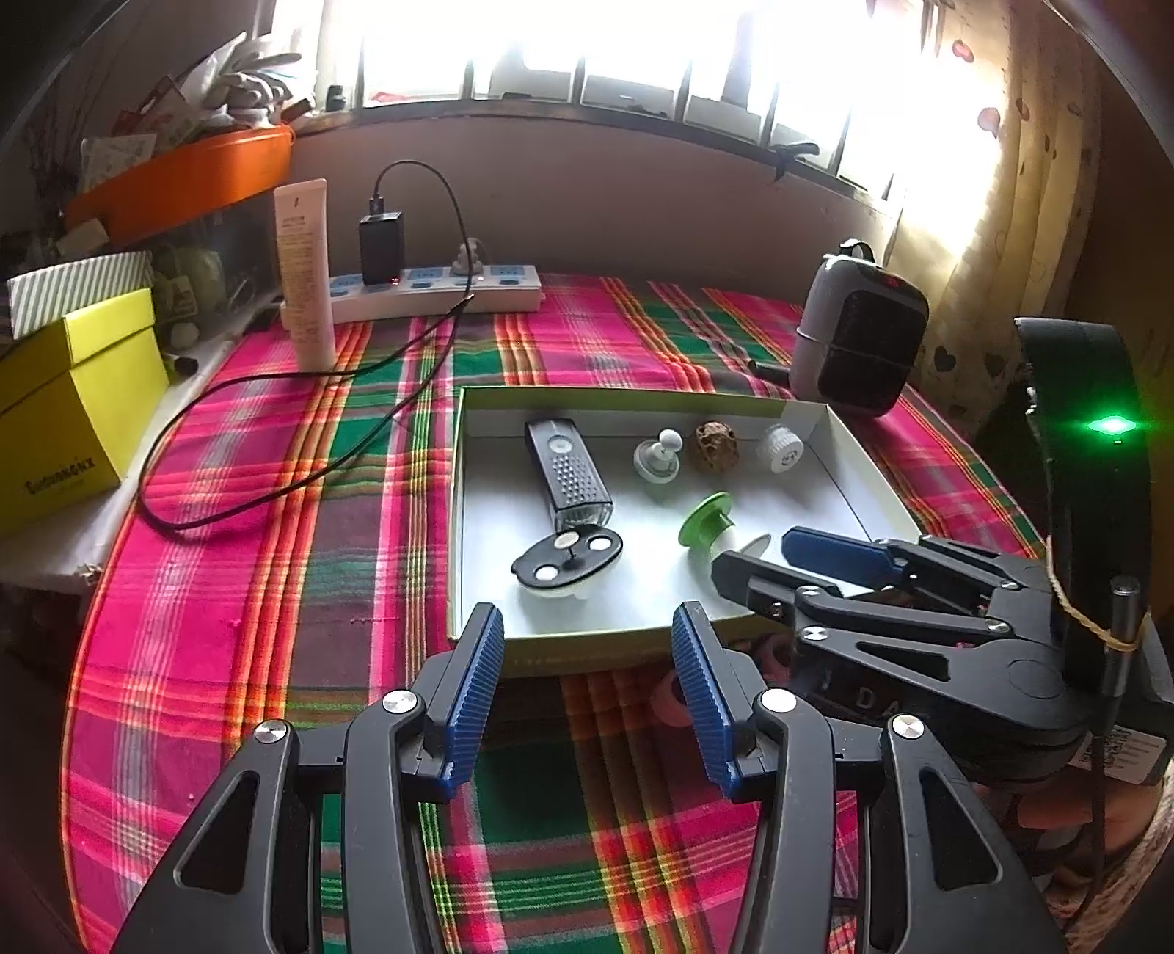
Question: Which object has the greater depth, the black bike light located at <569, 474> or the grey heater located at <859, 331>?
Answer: the grey heater

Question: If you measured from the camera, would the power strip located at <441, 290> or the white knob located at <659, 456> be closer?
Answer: the white knob

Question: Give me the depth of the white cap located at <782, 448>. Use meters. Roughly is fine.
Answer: 0.25 m

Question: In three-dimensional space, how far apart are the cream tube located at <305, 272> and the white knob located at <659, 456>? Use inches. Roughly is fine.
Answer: 10 in

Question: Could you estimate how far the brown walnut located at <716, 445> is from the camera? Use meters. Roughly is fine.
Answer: 0.24 m

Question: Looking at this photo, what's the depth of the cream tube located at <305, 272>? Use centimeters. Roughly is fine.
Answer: 24 cm

